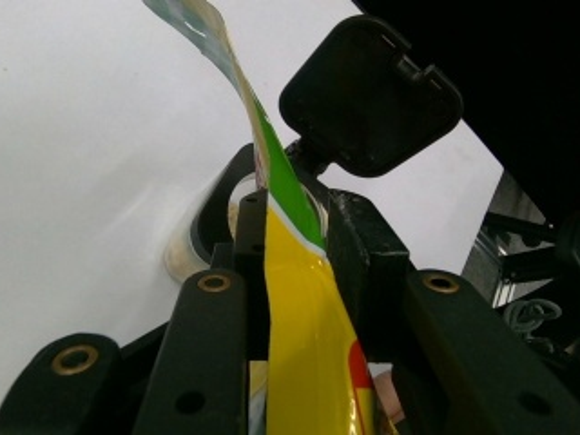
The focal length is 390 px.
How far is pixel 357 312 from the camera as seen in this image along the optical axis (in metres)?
0.083

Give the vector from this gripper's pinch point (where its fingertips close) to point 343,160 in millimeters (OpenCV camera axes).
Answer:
(28, -35, 115)

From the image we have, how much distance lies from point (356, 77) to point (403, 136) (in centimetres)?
4.0

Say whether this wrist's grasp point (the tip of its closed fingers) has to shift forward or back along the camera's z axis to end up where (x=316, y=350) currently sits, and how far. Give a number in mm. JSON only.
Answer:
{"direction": "back", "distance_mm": 42}

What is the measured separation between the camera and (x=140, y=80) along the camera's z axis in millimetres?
279

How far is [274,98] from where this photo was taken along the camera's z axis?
0.338 meters

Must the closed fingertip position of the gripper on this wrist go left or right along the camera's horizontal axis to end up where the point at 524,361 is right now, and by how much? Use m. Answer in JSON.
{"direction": "right", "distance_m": 0.031}

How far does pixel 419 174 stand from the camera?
0.399 meters

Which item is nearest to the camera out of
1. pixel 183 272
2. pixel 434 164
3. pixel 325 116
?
pixel 325 116

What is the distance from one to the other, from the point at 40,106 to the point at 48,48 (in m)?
0.044

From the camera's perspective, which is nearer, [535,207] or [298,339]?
[298,339]

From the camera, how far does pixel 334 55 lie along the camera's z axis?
18.2 cm

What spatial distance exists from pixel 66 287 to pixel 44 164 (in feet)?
0.256

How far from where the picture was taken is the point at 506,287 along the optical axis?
1.496 m

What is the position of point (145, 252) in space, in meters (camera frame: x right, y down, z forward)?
(-0.094, 0.023, 0.249)

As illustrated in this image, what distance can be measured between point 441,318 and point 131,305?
21.3 centimetres

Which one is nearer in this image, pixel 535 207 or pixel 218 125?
pixel 218 125

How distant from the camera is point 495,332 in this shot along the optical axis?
64mm

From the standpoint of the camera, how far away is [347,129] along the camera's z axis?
0.691ft

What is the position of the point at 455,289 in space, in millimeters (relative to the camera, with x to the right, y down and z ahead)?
(31, 13, 75)

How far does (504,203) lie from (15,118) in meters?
1.659

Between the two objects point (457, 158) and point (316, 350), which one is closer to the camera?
point (316, 350)

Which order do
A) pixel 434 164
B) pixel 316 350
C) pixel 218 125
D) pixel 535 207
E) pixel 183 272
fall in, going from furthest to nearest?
1. pixel 535 207
2. pixel 434 164
3. pixel 218 125
4. pixel 183 272
5. pixel 316 350

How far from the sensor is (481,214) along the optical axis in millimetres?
429

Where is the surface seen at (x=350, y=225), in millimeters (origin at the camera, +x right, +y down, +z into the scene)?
(14, 2, 91)

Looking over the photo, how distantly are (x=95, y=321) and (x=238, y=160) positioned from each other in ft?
0.419

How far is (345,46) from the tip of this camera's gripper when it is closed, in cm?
10.5
